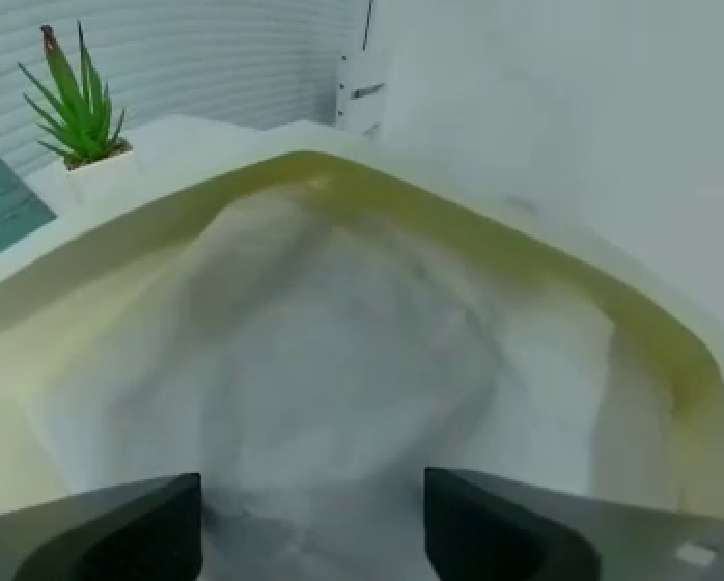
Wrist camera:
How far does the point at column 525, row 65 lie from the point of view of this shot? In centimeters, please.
69.8 cm
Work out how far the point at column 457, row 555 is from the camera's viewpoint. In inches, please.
2.5 in
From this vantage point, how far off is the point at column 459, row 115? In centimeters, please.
84.7 cm
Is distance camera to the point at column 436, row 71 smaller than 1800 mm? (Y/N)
Y
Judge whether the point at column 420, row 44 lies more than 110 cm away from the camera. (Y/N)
N
